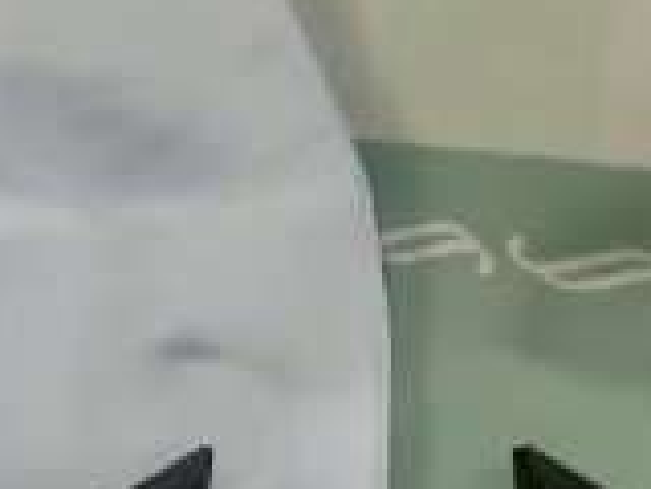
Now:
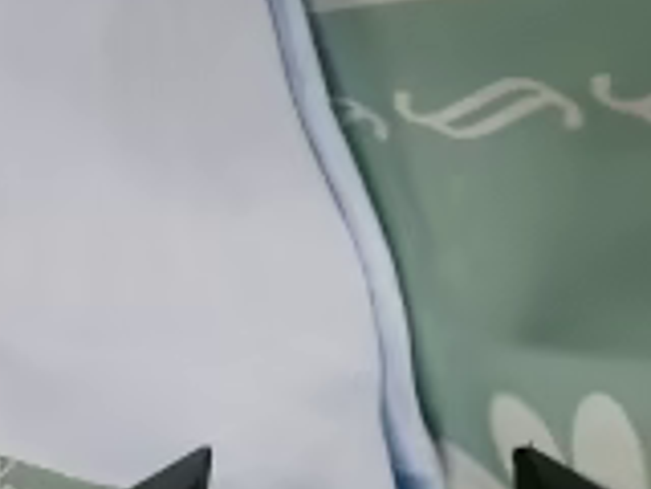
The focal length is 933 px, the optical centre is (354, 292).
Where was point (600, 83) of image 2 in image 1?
moved
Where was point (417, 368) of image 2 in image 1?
out of view
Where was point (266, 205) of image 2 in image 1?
out of view
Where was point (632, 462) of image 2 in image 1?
out of view
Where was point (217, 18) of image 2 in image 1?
out of view
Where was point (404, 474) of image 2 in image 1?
out of view
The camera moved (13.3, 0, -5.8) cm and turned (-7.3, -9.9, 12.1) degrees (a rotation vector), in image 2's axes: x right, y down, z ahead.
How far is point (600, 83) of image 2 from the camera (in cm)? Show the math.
Same point in image 1: it moved, so can't triangulate
Estimated depth: about 14.4 cm
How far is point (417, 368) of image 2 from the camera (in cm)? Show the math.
Same point in image 1: out of view, so can't triangulate
Estimated depth: about 19.0 cm
